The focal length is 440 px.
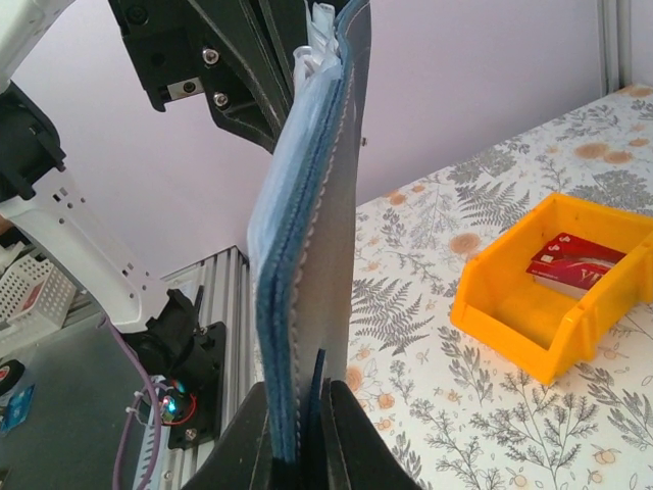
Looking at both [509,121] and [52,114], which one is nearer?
[52,114]

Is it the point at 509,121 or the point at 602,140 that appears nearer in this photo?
the point at 602,140

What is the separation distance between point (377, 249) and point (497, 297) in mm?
218

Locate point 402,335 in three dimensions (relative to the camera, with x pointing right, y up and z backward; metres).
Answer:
(0.090, -0.109, -0.534)

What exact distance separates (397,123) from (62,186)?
1.762 ft

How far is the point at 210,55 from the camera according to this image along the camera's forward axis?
0.172m

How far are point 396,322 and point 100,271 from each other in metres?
0.350

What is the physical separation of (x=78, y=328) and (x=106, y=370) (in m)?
0.204

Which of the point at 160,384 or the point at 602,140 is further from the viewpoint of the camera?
the point at 602,140

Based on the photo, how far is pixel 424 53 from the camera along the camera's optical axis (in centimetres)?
70.5

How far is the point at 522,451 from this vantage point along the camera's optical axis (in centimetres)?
38.8

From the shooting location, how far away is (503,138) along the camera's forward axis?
81.0 cm

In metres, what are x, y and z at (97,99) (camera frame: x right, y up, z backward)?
(-0.359, 0.228, -0.661)

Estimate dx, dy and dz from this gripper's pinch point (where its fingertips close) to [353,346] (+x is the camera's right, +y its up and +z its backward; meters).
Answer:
(0.037, -0.092, -0.455)

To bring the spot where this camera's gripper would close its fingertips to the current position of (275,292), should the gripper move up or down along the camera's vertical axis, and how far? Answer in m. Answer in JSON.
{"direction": "up", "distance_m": 0.029}

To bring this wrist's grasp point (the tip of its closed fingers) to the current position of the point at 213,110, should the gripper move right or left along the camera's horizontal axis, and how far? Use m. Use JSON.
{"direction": "left", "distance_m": 0.046}

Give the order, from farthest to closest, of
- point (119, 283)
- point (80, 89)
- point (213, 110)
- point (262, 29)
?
point (80, 89), point (119, 283), point (213, 110), point (262, 29)

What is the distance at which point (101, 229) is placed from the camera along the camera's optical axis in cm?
44.9

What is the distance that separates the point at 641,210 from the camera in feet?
1.761

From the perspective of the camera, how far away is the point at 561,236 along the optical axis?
510 mm

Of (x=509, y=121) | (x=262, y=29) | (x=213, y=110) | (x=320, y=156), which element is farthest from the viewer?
(x=509, y=121)

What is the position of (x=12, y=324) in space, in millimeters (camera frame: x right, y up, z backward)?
(-648, -163, -853)

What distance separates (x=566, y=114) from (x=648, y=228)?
39.8 cm

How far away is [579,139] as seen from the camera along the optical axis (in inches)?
27.03

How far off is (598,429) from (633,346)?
0.092 meters

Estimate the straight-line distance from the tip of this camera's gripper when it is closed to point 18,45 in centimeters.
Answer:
34.3

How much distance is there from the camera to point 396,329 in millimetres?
545
